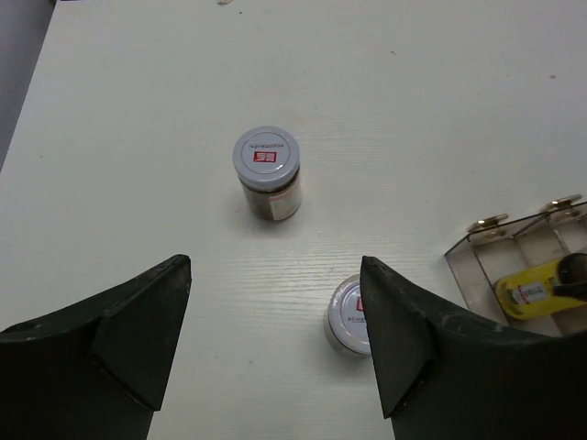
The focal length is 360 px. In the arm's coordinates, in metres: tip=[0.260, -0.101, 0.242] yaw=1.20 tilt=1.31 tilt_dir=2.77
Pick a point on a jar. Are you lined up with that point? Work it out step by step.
Jar: pixel (266, 155)
Where the gripper would land, going straight down: (282, 334)
Error right in the image ≈ -0.014 m
Error up in the image ≈ 0.144 m
Image right, in the arm's axes = (cos(yaw), sin(yaw)) = (cos(1.20), sin(1.20)) = (0.362, 0.932)
Image up, in the arm's axes = (-sin(yaw), cos(yaw)) = (-0.932, 0.362)
Move = error right × image right + error up × image up = -0.014 × (0.362, 0.932) + 0.144 × (-0.932, 0.362) = (-0.139, 0.039) m
Goal = tip + move = (0.260, -0.101) + (-0.139, 0.039) = (0.121, -0.062) m
Distance to move = √((-0.139)² + 0.039²) = 0.144 m
Lined up (within 0.02 m)? 0.144 ≥ 0.02, so no
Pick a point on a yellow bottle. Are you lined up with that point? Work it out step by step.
Yellow bottle: pixel (548, 288)
Where the gripper would land, going straight down: (282, 334)
Error right in the image ≈ 0.211 m
Error up in the image ≈ 0.023 m
Image right, in the arm's axes = (cos(yaw), sin(yaw)) = (cos(1.20), sin(1.20)) = (0.362, 0.932)
Image up, in the arm's axes = (-sin(yaw), cos(yaw)) = (-0.932, 0.362)
Move = error right × image right + error up × image up = 0.211 × (0.362, 0.932) + 0.023 × (-0.932, 0.362) = (0.055, 0.205) m
Goal = tip + move = (0.260, -0.101) + (0.055, 0.205) = (0.315, 0.104) m
Distance to move = √(0.055² + 0.205²) = 0.212 m
Lined up (within 0.02 m)? 0.212 ≥ 0.02, so no
